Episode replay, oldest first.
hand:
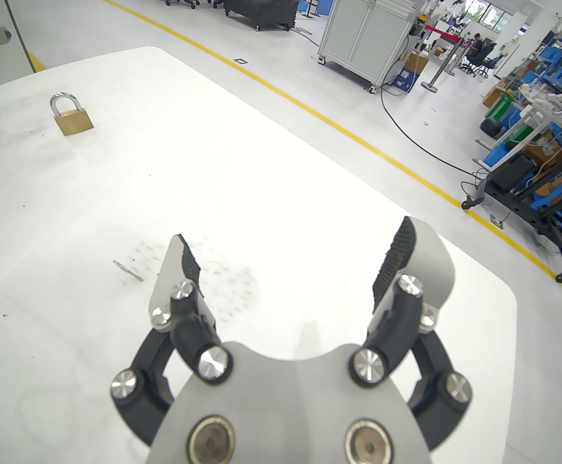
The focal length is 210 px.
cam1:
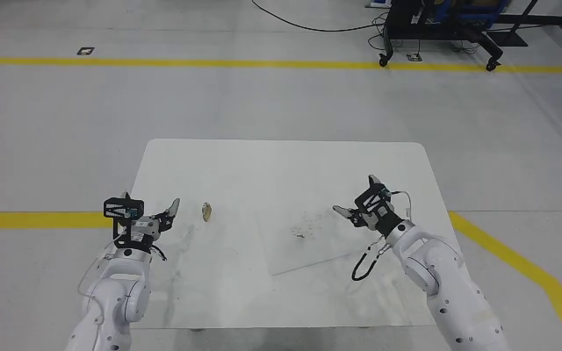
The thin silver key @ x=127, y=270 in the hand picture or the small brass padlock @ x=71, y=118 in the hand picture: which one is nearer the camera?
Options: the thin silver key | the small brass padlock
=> the thin silver key
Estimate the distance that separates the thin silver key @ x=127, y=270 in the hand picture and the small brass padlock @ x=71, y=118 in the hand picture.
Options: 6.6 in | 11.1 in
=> 11.1 in
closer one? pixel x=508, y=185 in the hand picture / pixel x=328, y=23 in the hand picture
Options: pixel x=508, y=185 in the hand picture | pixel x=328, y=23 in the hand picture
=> pixel x=508, y=185 in the hand picture
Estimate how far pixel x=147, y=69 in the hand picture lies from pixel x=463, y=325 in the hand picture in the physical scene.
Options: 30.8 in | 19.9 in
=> 30.8 in
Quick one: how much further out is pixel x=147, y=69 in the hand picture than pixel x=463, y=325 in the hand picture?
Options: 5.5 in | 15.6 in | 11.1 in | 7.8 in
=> 7.8 in
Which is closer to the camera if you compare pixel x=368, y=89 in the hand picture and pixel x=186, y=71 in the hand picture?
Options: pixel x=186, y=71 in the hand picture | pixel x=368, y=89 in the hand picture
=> pixel x=186, y=71 in the hand picture
